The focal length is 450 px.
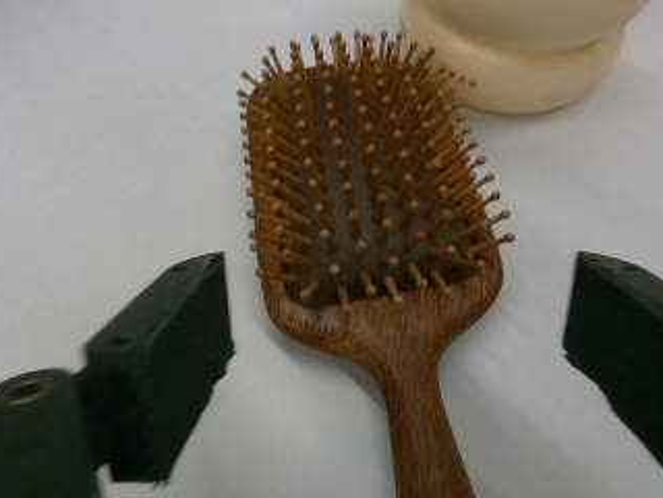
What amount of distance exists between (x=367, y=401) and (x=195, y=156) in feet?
0.415

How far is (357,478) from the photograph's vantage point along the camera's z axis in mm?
133

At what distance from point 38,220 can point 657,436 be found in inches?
8.28

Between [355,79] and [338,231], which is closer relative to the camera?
[338,231]

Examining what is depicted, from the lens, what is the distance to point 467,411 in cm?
14.0

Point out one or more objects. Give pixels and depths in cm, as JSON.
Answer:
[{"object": "hairbrush", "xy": [378, 239], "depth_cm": 14.9}]

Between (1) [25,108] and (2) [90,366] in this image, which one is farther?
(1) [25,108]

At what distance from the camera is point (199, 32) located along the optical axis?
243mm

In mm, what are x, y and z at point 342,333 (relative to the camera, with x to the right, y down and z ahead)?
(4, 26, 140)

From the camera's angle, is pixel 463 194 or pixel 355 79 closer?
pixel 463 194

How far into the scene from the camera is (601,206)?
6.92 inches

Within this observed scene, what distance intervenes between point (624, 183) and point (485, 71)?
75 millimetres

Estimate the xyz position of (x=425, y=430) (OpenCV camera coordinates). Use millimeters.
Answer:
(27, 51, 125)

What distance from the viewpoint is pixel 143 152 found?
0.661 feet

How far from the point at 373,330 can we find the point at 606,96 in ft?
0.550

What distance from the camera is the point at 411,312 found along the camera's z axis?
0.464 feet

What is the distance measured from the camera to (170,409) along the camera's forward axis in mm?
72

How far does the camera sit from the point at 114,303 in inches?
6.54
